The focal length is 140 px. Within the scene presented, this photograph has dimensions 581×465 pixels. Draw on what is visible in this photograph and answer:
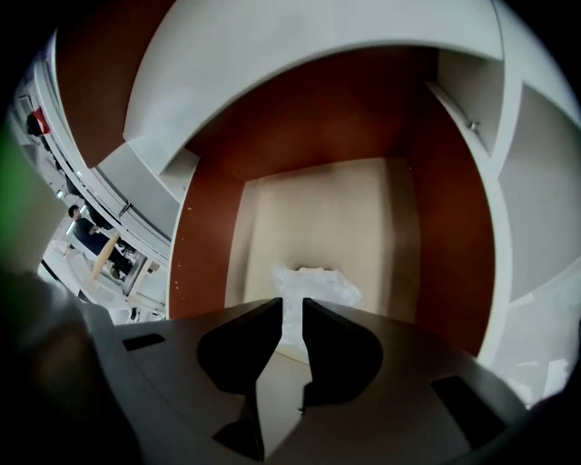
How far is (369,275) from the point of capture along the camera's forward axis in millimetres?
132

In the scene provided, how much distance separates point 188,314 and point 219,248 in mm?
117

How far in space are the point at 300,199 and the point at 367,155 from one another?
0.353ft

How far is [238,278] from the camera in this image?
0.708 ft

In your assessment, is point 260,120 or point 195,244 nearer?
point 260,120

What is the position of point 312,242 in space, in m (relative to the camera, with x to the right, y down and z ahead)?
(0.025, 0.014, 0.169)

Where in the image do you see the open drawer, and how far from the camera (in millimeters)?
(204, 236), 191 millimeters

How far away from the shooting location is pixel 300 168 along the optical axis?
199 millimetres

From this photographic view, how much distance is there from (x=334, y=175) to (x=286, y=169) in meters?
0.077

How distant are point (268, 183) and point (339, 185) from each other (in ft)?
0.392

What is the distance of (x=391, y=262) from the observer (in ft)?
0.408

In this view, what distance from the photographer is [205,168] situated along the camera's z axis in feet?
0.602

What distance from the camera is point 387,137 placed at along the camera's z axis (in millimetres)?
116

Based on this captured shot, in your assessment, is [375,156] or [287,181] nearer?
[375,156]

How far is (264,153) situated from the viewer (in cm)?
17.6

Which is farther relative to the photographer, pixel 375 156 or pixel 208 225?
pixel 208 225

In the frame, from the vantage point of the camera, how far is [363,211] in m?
0.148

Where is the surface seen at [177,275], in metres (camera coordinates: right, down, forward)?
(-0.159, 0.060, 0.152)
